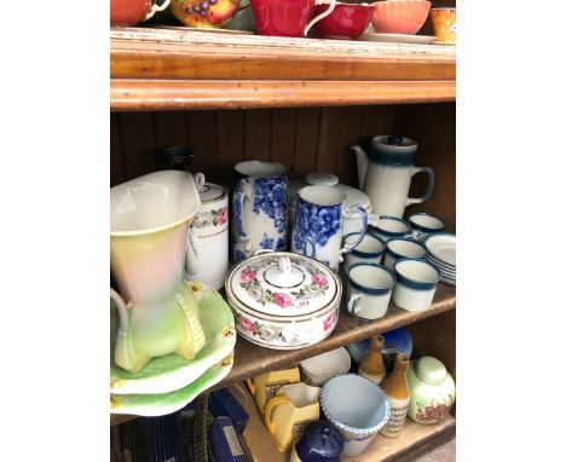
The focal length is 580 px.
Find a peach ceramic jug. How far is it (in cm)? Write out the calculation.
Pixel: (154, 267)
Opposite edges: (151, 173), (151, 357)
Apparent span = 357 - 173 = 184 px
Real span ~ 25.8 cm
Depth = focal length * real span / apparent span = 580 * 25.8 / 184 = 81.3 cm
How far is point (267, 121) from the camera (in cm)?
120.3
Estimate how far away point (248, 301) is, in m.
0.950
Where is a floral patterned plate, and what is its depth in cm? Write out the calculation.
Pixel: (174, 363)
Opposite edges: (111, 393), (232, 316)
Apparent span = sqrt((232 - 111)**2 + (393 - 316)**2) = 143 px
Real span ~ 20.7 cm
Depth = focal length * real span / apparent span = 580 * 20.7 / 143 = 84.0 cm
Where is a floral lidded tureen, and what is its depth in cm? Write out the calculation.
Pixel: (283, 300)
Opposite edges: (226, 290), (339, 309)
Apparent span = sqrt((339 - 226)**2 + (309 - 290)**2) = 115 px
Real span ~ 18.8 cm
Depth = focal length * real span / apparent span = 580 * 18.8 / 115 = 94.8 cm
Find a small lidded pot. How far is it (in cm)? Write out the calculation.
Pixel: (208, 236)
Opposite edges: (206, 283), (212, 183)
Apparent span = sqrt((212 - 206)**2 + (283 - 183)**2) = 100 px
Real span ~ 17.0 cm
Depth = focal length * real span / apparent span = 580 * 17.0 / 100 = 98.6 cm
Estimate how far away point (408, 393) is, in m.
1.322
